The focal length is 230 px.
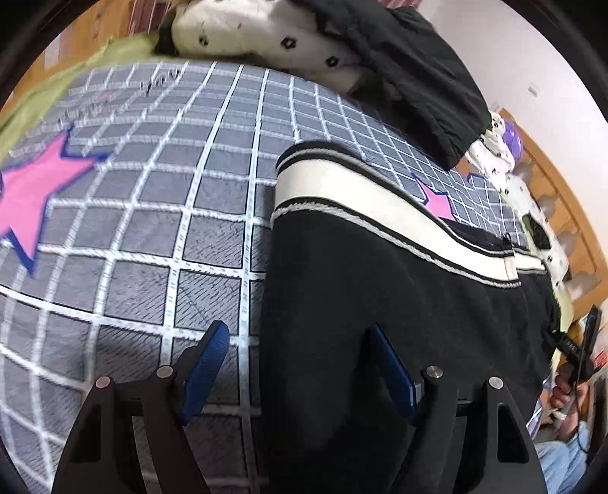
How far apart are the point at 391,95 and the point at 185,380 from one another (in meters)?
0.50

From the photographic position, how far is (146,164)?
0.14 meters

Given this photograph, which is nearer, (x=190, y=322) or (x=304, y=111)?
(x=190, y=322)

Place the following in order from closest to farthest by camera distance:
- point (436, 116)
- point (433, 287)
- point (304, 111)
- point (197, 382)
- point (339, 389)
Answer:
1. point (197, 382)
2. point (339, 389)
3. point (433, 287)
4. point (304, 111)
5. point (436, 116)

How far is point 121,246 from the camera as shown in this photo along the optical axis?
0.355 ft

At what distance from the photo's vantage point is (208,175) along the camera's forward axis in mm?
156

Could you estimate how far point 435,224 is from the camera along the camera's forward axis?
0.531 ft

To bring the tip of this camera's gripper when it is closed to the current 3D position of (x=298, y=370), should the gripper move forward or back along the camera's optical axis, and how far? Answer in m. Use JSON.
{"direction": "back", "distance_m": 0.039}

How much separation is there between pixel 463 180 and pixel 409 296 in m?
0.45

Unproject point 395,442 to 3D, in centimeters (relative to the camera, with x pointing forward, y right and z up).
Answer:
(8.0, 4.5, -8.4)

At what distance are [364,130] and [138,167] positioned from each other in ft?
0.99

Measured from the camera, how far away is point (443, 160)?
0.35 metres

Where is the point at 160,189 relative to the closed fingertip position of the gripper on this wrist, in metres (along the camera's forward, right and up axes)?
(0.005, -0.096, 0.087)

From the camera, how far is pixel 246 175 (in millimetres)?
169

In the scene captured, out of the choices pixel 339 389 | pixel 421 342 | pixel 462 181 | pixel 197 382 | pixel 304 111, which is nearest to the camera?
pixel 197 382

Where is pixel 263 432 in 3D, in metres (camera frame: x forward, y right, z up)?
(0.091, -0.018, -0.081)

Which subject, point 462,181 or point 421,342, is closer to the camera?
point 421,342

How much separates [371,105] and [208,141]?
35.7cm

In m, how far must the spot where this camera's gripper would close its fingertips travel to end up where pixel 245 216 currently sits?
0.08

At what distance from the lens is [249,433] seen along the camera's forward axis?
88 mm

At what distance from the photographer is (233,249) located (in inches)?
5.34

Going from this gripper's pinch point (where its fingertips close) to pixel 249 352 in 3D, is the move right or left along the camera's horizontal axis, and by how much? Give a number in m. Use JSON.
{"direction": "left", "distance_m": 0.025}

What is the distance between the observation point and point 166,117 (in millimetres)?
174

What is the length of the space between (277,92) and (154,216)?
0.27 metres

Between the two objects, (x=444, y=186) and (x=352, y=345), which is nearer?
(x=352, y=345)

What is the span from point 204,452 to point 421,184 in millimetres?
355

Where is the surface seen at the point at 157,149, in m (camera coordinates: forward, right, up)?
(0.152, -0.118, 0.096)
